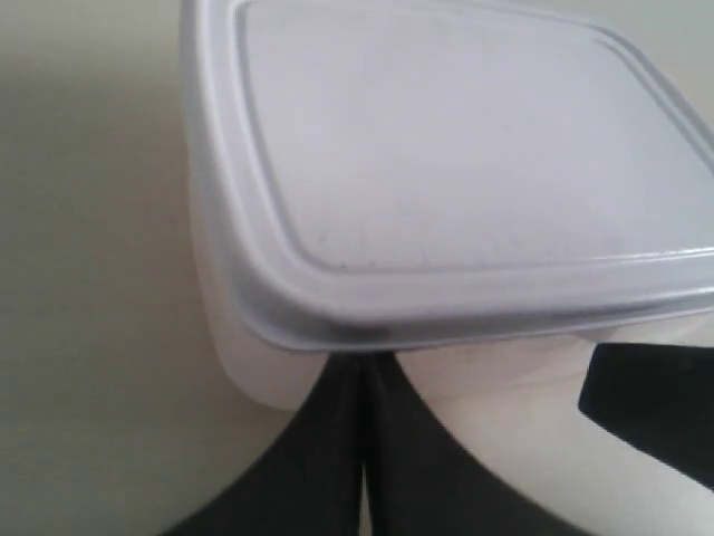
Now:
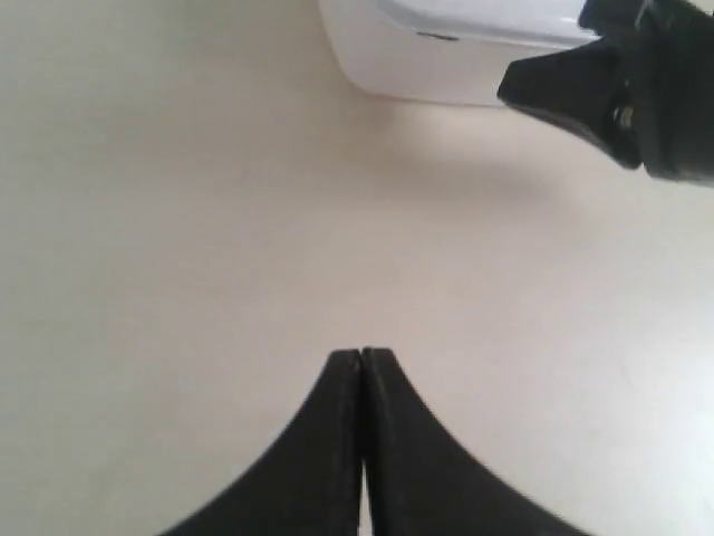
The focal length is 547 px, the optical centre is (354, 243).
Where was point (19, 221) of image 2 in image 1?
out of view
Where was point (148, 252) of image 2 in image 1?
out of view
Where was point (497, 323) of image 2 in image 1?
out of view
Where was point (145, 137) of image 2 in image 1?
out of view
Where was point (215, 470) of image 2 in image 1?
out of view
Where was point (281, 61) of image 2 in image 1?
[97, 267]
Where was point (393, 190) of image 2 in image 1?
hidden
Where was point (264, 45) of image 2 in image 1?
[68, 241]
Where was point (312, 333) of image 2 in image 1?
out of view
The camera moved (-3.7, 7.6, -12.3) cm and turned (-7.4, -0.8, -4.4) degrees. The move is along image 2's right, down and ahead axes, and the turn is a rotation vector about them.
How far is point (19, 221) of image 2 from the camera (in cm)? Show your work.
Same point in image 1: out of view, so can't triangulate
Depth ~ 21.4 cm
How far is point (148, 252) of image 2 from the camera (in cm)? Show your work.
Same point in image 1: out of view, so can't triangulate
Depth ~ 22.6 cm
